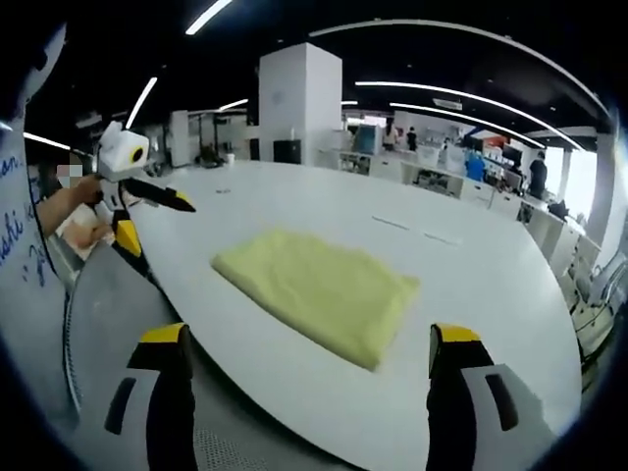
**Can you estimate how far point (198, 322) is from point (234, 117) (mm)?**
About 7330 mm

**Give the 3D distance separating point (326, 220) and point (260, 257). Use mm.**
About 257 mm

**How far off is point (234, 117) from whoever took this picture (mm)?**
About 5837 mm

